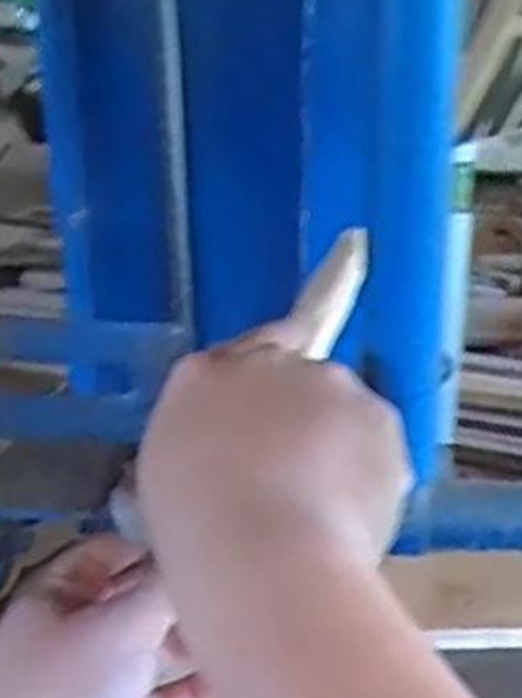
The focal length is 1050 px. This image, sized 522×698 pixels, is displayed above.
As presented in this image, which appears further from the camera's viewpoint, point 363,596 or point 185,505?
point 185,505

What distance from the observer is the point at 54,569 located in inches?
16.19

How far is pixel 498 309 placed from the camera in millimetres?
2905

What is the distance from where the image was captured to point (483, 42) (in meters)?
0.502

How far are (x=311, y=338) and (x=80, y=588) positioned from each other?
139mm

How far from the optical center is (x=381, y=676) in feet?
0.847

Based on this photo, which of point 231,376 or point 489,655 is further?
point 489,655

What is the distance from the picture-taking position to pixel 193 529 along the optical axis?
311mm

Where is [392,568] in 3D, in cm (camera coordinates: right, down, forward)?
(9.4, 15.8, 73.9)

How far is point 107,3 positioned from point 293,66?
0.156m

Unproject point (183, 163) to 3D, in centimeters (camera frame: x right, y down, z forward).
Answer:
(-6.1, -14.8, 86.7)

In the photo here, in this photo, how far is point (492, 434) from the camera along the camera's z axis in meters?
2.478

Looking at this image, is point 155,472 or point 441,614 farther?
point 441,614

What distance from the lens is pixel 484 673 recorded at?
2.092ft

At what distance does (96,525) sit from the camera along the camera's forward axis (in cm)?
40.9

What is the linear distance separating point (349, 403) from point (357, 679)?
4.20 inches

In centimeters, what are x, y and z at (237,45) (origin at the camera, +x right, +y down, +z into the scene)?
(-1.7, -24.0, 86.3)

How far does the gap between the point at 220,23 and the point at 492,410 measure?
1.813 m

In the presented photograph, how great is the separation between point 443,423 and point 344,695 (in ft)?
2.275

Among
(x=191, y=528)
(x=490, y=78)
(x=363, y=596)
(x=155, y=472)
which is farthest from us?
(x=490, y=78)

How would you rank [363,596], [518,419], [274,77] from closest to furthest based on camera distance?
[363,596], [274,77], [518,419]

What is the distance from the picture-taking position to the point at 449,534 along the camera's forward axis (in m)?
0.387

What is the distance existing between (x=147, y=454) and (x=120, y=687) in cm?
8.4
